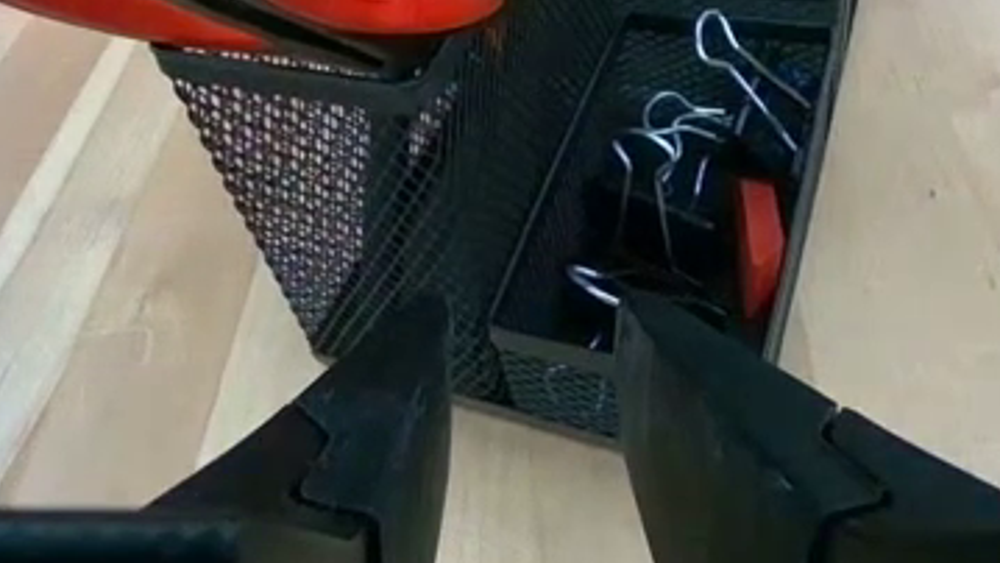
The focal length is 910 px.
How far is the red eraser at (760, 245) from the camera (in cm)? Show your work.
True span ~ 3.2 cm
Opposite edges: (760, 179), (760, 316)
Span in the image = 316 - 179 = 137 px
Depth = focal length * true span / span in the image = 910 * 3.2 / 137 = 21.3 cm
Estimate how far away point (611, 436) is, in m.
0.184
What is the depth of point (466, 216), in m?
0.165
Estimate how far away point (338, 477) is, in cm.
6.3
